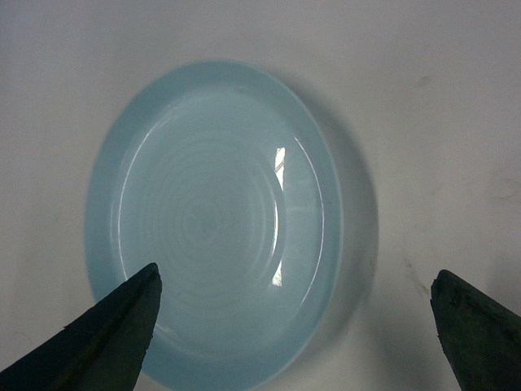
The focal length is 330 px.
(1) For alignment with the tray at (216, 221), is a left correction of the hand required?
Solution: Yes.
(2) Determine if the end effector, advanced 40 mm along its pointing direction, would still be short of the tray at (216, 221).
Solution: Yes.
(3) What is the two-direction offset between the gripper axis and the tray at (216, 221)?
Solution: Left: 39 mm and down: 33 mm.
